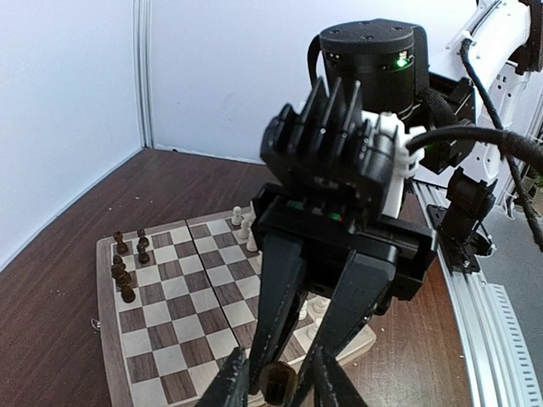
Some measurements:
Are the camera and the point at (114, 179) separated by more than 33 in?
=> No.
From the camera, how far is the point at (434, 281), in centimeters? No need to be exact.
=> About 40 cm from the camera.
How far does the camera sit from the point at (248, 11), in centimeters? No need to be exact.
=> Its depth is about 53 cm.
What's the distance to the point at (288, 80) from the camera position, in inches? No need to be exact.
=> Around 24 in.
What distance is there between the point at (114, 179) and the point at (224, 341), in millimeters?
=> About 466 mm apart.
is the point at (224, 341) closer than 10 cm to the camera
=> No.
